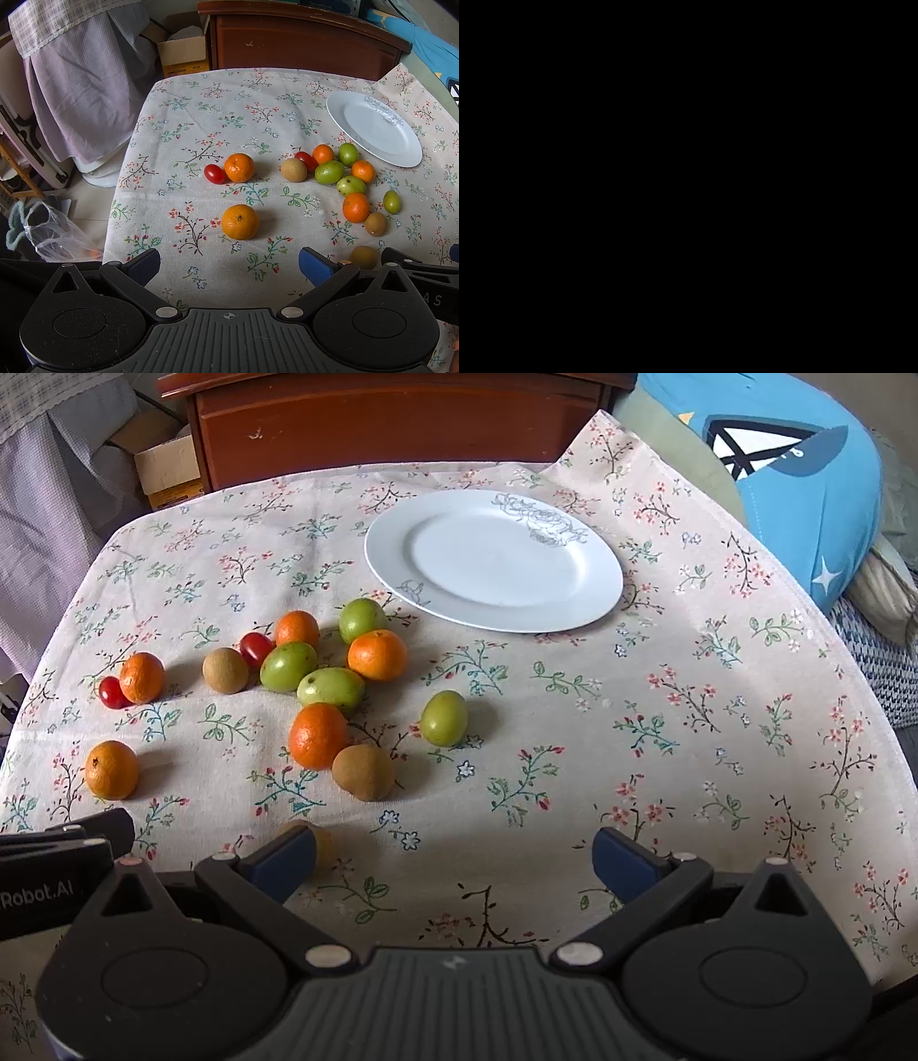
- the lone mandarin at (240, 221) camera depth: 18.8 cm
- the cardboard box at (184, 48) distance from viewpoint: 44.2 cm
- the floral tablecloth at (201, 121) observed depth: 31.2 cm
